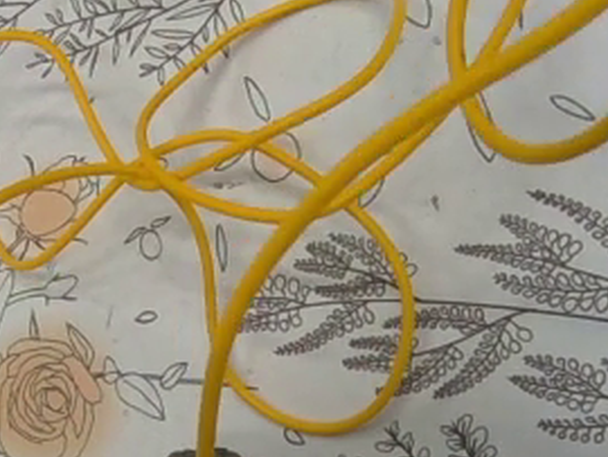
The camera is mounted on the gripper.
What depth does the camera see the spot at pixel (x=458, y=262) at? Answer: About 14.3 cm from the camera.
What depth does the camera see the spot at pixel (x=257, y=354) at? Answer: About 15.1 cm from the camera.
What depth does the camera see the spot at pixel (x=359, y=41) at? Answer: About 15.7 cm from the camera.
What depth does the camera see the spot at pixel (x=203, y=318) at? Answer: About 15.7 cm from the camera.
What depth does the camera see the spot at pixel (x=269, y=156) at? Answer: About 15.9 cm from the camera.
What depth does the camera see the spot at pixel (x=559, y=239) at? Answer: About 13.9 cm from the camera.
